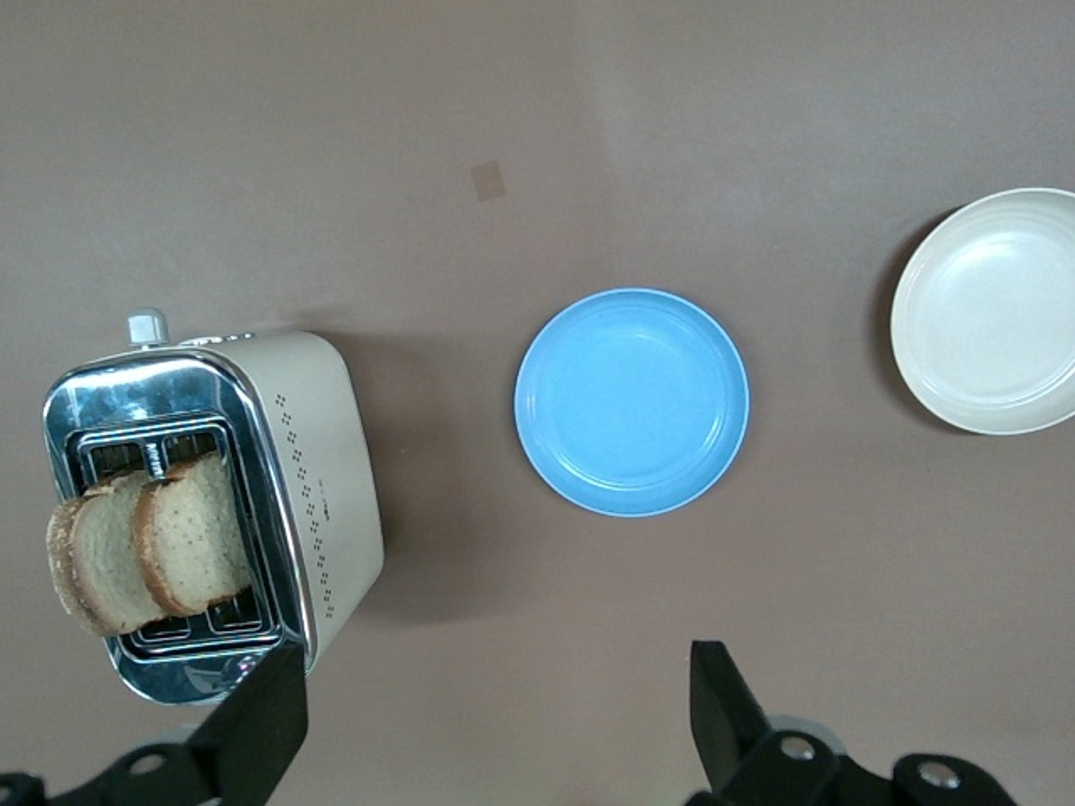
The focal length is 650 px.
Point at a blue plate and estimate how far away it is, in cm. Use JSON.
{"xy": [634, 398], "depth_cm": 56.7}
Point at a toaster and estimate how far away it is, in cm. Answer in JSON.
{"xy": [311, 489], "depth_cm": 46.5}
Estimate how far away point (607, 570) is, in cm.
60.8
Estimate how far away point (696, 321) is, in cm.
54.3
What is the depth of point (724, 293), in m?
0.555
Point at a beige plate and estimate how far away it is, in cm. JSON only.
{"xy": [990, 309], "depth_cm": 52.9}
